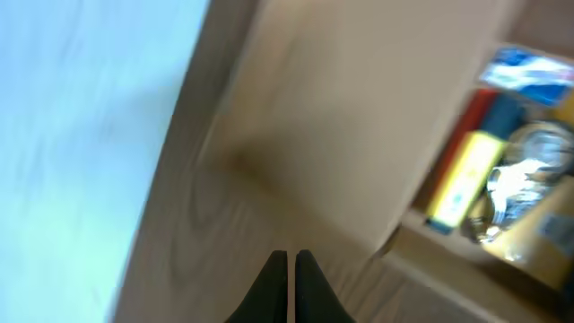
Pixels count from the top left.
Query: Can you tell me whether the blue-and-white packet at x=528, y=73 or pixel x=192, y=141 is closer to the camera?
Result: It's the blue-and-white packet at x=528, y=73.
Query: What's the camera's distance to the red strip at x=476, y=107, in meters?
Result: It's roughly 0.237 meters from the lens.
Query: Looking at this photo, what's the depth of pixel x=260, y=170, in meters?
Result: Its depth is about 0.345 meters.
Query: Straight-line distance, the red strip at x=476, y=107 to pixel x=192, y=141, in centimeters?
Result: Approximately 32.4 centimeters.
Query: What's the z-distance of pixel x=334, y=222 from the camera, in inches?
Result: About 12.0 inches from the camera.
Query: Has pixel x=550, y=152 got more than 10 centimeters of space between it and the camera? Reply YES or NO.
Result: YES
